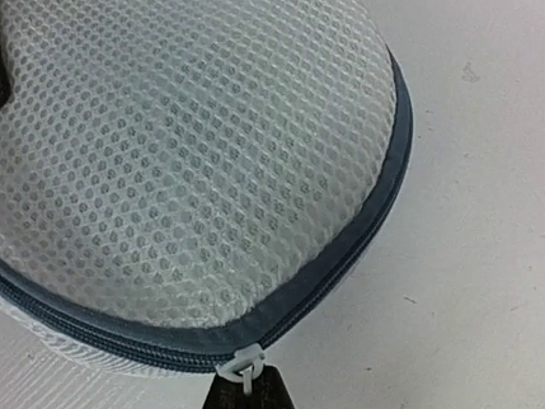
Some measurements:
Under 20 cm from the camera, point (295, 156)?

Yes.

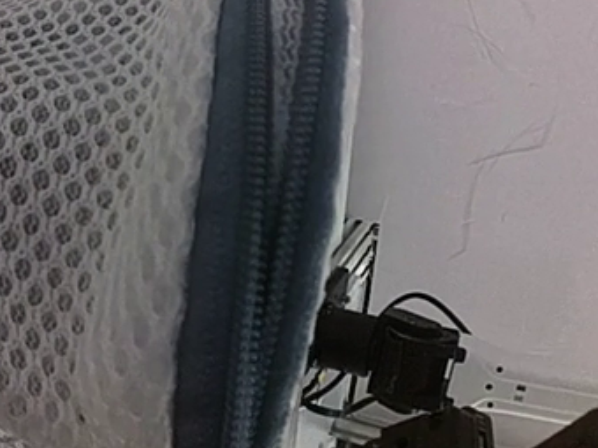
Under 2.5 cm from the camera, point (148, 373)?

No.

